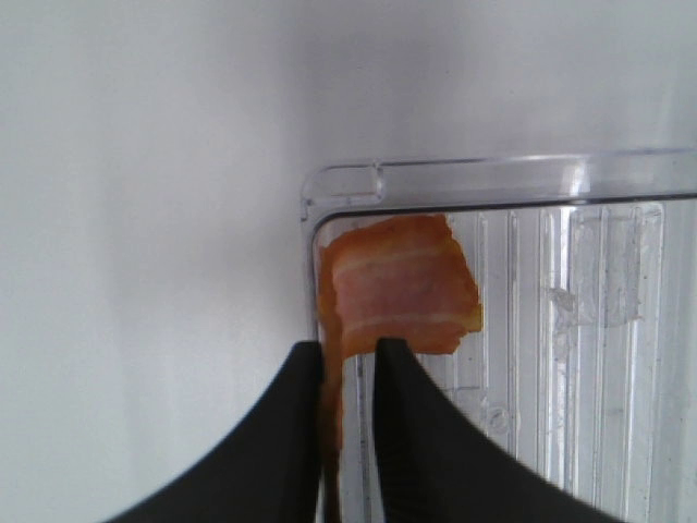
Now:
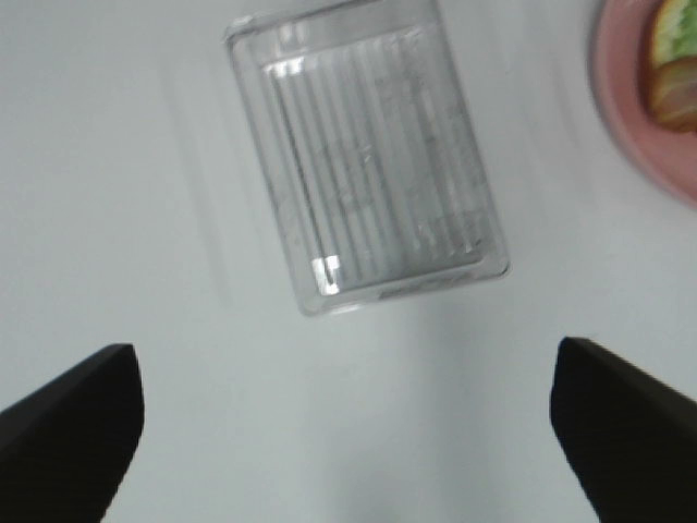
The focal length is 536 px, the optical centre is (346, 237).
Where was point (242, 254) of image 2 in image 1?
out of view
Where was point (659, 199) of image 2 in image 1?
out of view
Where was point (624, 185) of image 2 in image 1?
out of view
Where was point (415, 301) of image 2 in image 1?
out of view
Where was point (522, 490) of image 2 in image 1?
out of view
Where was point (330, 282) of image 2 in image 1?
out of view
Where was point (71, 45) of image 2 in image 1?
out of view
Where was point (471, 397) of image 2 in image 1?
out of view
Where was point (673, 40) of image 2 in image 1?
out of view
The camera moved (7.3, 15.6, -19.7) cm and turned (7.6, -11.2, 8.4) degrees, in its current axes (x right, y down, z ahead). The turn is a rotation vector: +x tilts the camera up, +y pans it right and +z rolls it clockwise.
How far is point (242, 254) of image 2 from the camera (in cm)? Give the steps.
In image 1: out of view, so can't triangulate
Depth ≈ 38.3 cm
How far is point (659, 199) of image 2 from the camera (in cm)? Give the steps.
In image 1: out of view, so can't triangulate
Depth ≈ 35.5 cm
